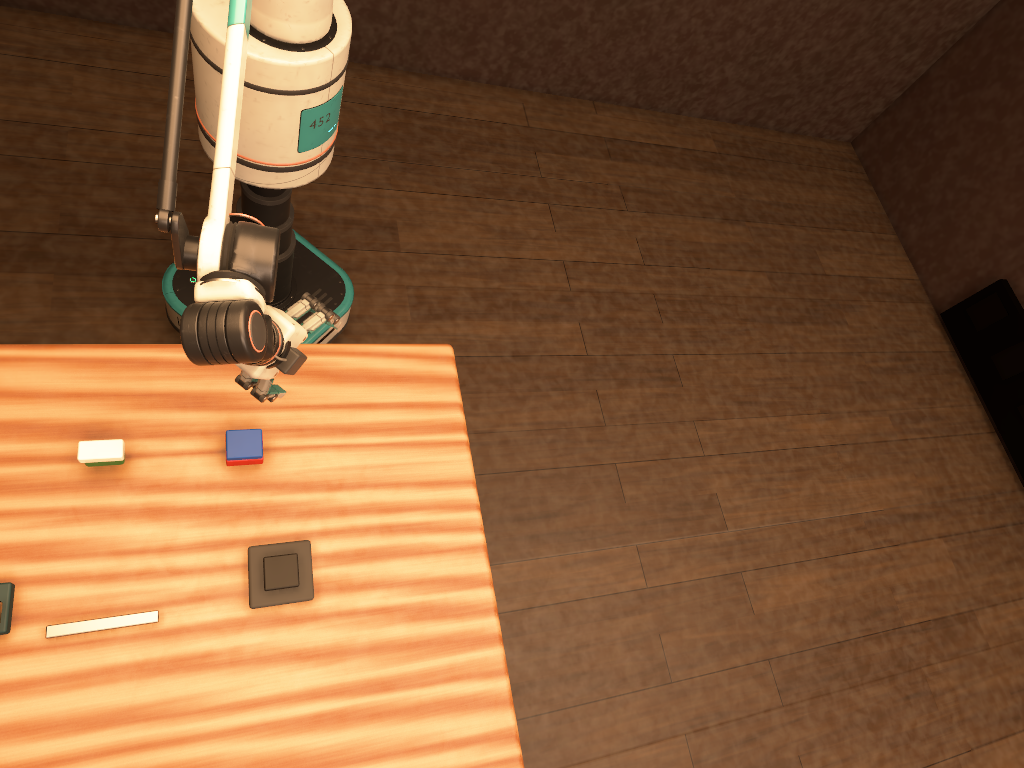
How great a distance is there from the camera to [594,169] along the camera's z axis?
308.3cm

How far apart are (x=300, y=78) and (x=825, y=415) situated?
100.64 inches

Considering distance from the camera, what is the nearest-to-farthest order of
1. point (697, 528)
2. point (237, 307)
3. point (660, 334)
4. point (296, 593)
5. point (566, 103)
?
point (237, 307)
point (296, 593)
point (697, 528)
point (660, 334)
point (566, 103)

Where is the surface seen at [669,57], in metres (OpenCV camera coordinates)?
(0.755, -1.565, 3.141)

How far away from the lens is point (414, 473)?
124.2cm

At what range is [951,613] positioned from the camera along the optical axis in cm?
266.3

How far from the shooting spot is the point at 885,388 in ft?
10.243

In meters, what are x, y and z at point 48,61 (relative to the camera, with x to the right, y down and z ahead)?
(-1.650, -1.148, 2.332)

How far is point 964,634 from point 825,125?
2768 mm

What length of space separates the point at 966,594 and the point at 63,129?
388.2cm

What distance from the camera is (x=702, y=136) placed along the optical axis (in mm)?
3493

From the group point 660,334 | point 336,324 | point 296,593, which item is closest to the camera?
point 336,324

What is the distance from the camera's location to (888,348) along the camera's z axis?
3.260 metres

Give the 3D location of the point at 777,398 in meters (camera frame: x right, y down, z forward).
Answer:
(1.155, 0.063, 2.849)

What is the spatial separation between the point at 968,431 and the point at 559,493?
7.405ft

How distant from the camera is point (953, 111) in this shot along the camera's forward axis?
3.418m

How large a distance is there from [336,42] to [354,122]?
156.0cm

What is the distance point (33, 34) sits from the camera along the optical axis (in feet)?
7.736

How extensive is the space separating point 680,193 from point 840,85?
3.916 ft

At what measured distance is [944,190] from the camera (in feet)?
11.391

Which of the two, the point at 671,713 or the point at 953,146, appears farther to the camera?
the point at 953,146

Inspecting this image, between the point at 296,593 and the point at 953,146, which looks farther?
the point at 953,146

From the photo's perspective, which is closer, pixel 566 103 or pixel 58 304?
pixel 58 304
